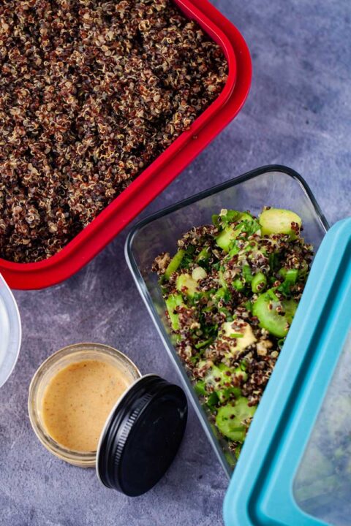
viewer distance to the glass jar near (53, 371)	0.601m
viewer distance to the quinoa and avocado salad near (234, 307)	0.534m
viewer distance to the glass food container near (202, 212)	0.577m
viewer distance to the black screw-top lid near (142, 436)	0.562m
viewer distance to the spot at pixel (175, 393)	0.567m
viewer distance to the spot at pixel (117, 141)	0.568m
